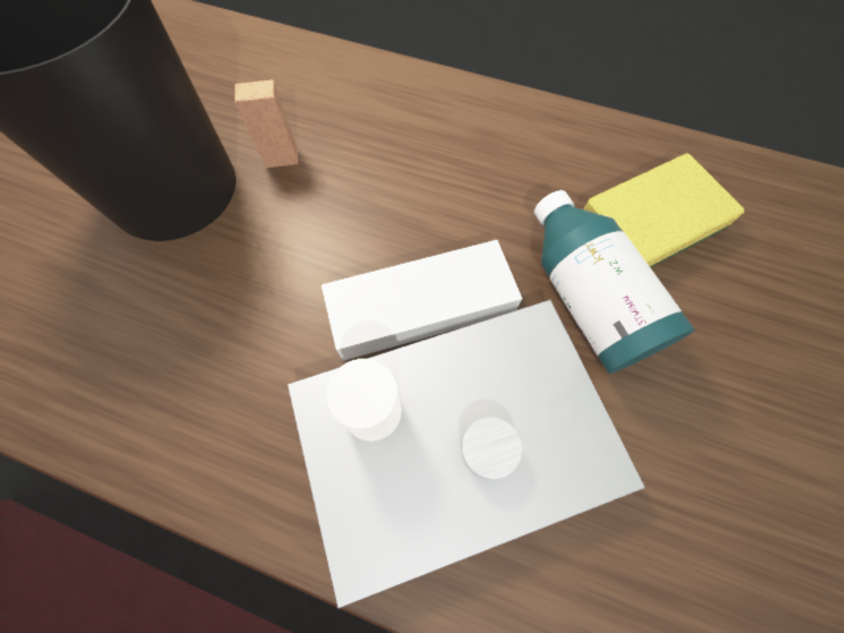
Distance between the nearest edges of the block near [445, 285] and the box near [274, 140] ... 15.4 cm
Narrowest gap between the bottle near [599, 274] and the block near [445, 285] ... 2.8 cm
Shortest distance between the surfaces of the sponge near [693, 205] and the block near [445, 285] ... 9.3 cm
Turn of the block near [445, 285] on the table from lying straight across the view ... 16 deg
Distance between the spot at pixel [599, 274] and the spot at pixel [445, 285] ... 11.4 cm
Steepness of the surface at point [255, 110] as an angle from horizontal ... 90 deg
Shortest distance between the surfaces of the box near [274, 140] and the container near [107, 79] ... 2.6 cm
